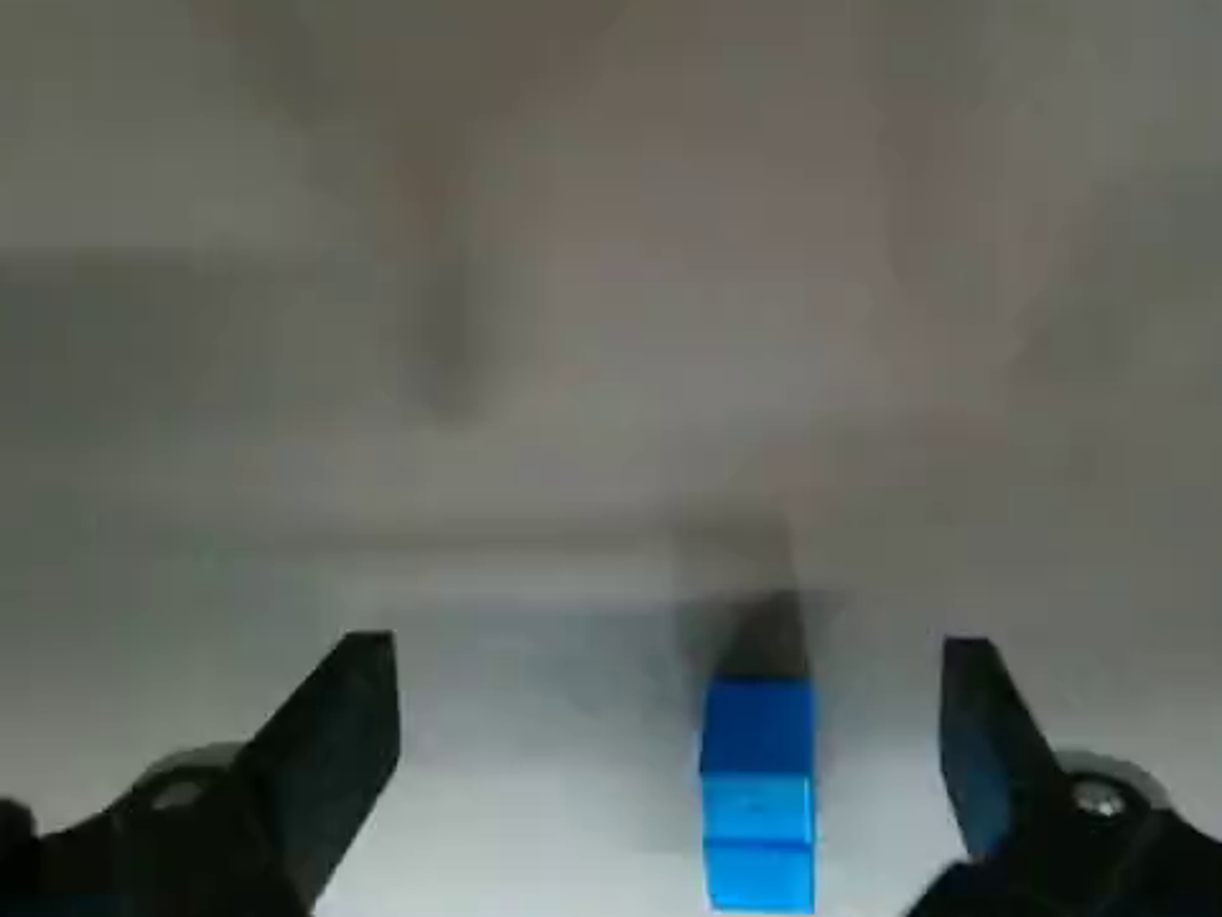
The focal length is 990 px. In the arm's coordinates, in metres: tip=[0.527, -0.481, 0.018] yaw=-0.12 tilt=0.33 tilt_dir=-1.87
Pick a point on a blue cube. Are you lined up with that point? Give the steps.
Blue cube: pixel (759, 796)
Going straight down, the gripper lands at: (686, 588)
Offset right in the image ≈ 0.014 m
Offset up in the image ≈ -0.023 m
Image right, in the arm's axes = (cos(yaw), sin(yaw)) = (cos(-0.12), sin(-0.12)) = (0.993, -0.120)
Image up, in the arm's axes = (-sin(yaw), cos(yaw)) = (0.120, 0.993)
Move = offset right × image right + offset up × image up = 0.014 × (0.993, -0.120) + (-0.023) × (0.120, 0.993) = (0.011, -0.025) m
New position = tip + move = (0.527, -0.481) + (0.011, -0.025) = (0.538, -0.506) m
Distance to move = √(0.011² + (-0.025)²) = 0.027 m
Lined up (within 0.02 m)? 0.027 ≥ 0.02, so no
